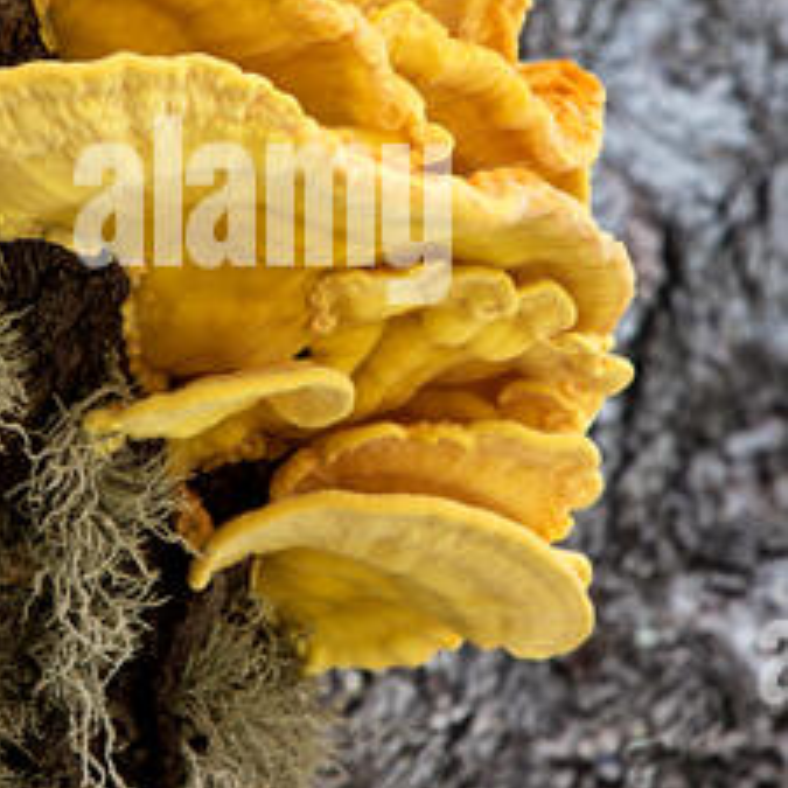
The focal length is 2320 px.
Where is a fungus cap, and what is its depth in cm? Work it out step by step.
Location: (425, 558)
Endpoints: (211, 537), (590, 604)
Size in pixels = √((590 - 211)² + (604 - 537)²) = 385 px
Physical size ≈ 13.3 cm
Distance from the camera = focal length × physical size / size in pixels = 2320 × 13.3 / 385 = 80.1 cm
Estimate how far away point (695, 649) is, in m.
1.164
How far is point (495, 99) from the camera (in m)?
0.766
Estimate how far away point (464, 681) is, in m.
1.191
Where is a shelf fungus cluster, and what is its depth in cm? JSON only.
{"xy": [369, 103], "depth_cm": 73.6}
